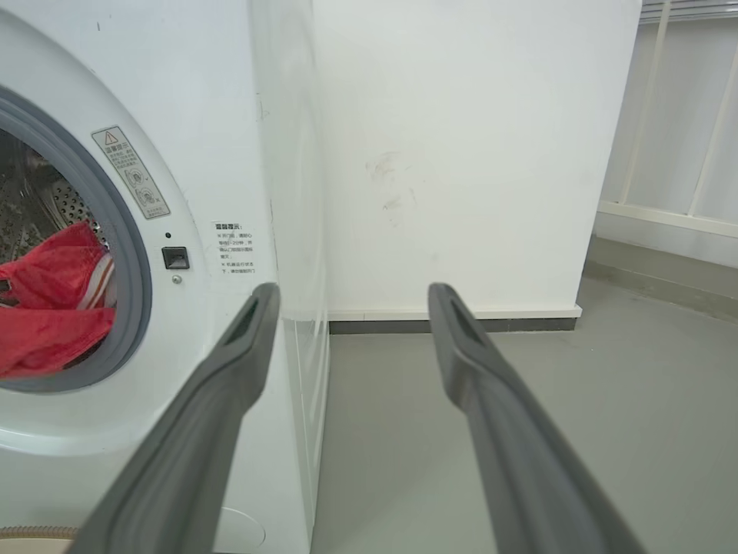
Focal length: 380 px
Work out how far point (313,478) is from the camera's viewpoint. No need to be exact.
About 59cm.
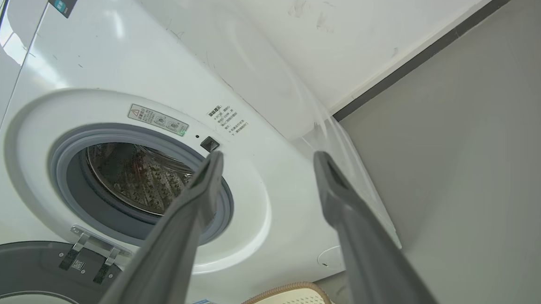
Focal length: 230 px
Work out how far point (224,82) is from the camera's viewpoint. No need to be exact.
About 28cm.
